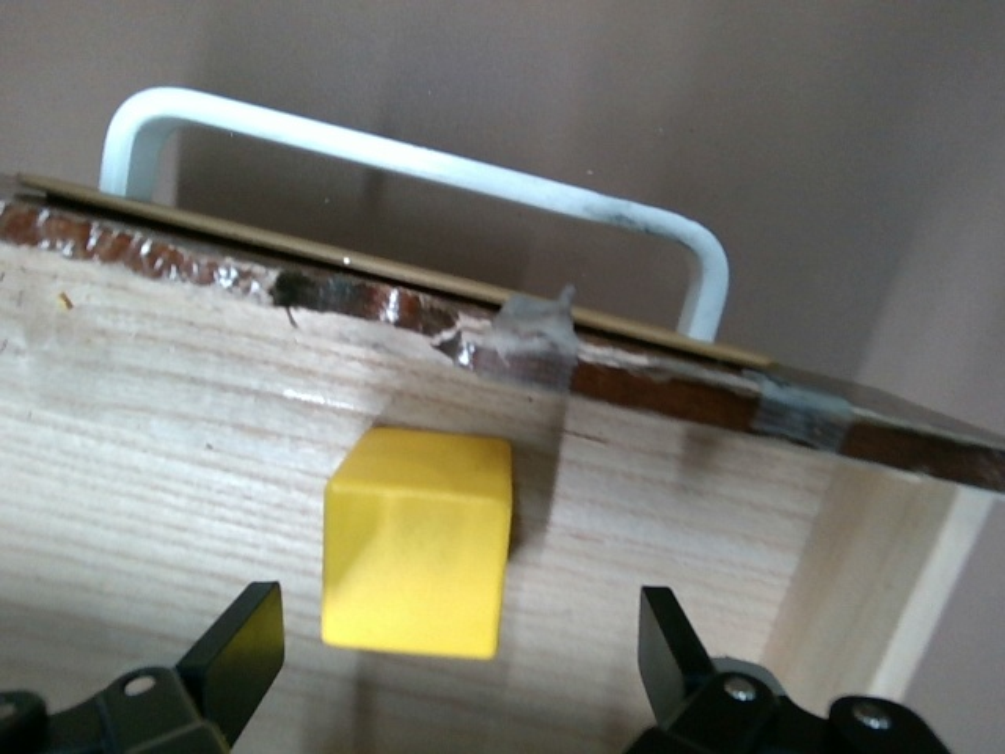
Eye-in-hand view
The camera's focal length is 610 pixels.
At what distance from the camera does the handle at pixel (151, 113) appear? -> 0.153 m
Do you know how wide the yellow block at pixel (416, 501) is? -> 0.049 m
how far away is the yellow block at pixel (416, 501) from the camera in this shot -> 0.158 m
